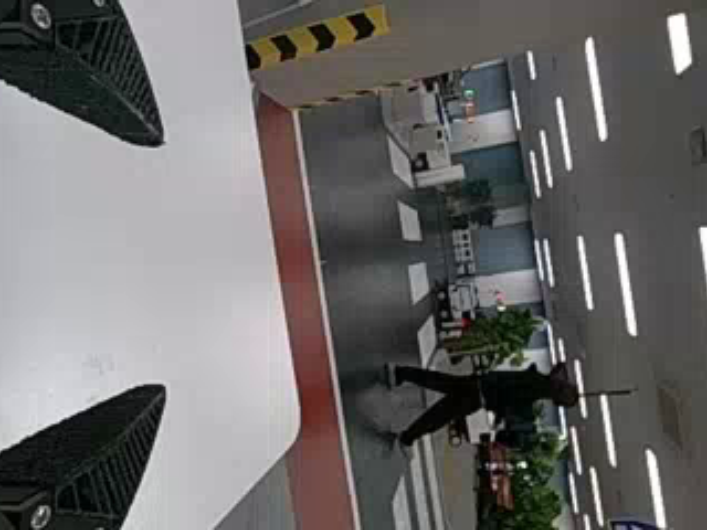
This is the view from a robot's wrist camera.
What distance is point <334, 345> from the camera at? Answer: Around 10.8 ft.
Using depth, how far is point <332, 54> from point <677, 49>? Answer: Around 9.4 ft.
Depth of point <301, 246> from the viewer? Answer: Around 9.8 ft.
